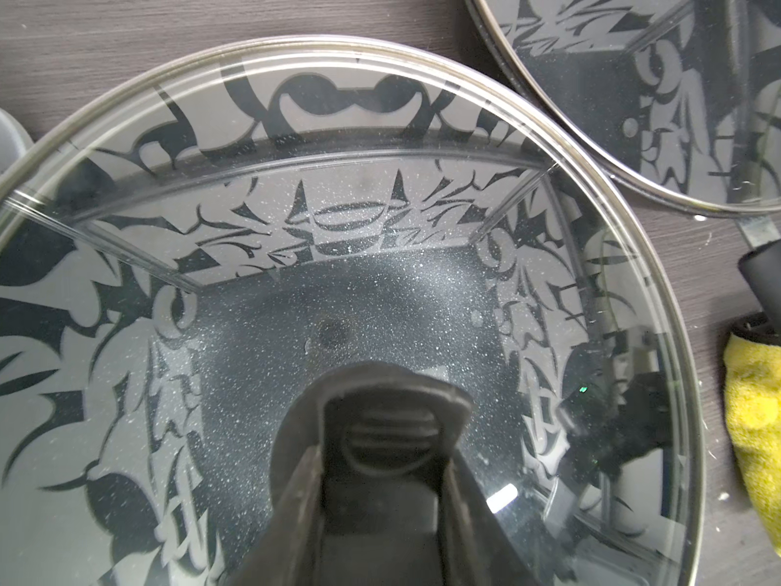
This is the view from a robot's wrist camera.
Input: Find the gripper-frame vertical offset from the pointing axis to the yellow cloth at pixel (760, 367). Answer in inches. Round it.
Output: down by 3 inches
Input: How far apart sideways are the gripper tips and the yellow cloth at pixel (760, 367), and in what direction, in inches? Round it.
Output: right by 11 inches
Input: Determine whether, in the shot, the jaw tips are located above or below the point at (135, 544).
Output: above
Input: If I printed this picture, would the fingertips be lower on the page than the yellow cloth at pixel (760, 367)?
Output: yes
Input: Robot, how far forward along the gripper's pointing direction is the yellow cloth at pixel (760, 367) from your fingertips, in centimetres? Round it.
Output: 12 centimetres
